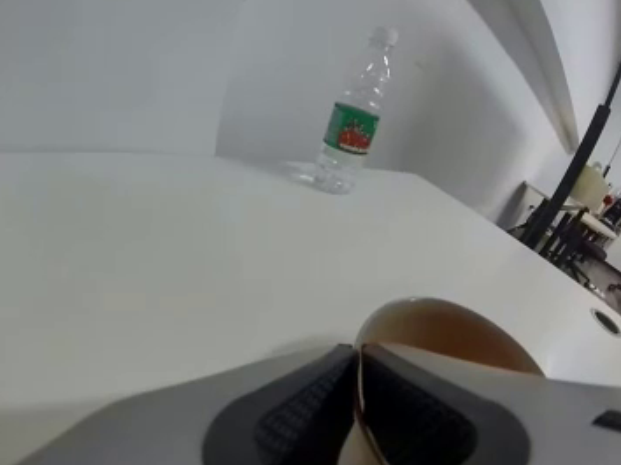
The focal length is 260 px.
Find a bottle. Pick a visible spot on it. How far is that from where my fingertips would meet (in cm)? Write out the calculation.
Where the fingertips would meet: pixel (354, 340), depth ≈ 11.0 cm
Bottle: pixel (353, 121), depth ≈ 30.9 cm
Ahead = object depth - fingertip depth = 30.9 - 11.0 = 19.9 cm
Right of the fingertips ≈ 1.3 cm
Down from the fingertips ≈ -17.1 cm
Total distance = sqrt(ahead^2 + right^2 + down^2) = sqrt(19.9^2 + 1.3^2 + (-17.1)^2) = 26.3 cm
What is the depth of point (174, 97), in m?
0.274
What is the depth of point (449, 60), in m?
0.749
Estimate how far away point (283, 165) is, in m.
0.392
